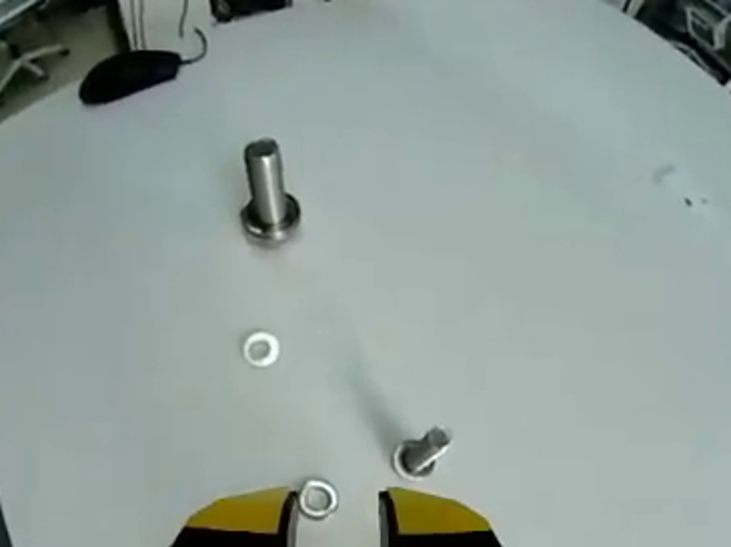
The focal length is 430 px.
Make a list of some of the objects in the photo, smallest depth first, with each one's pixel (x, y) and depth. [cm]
silver metal bolt: [413, 459]; 17.6 cm
silver metal bolt: [271, 215]; 24.1 cm
black computer mouse: [123, 75]; 34.5 cm

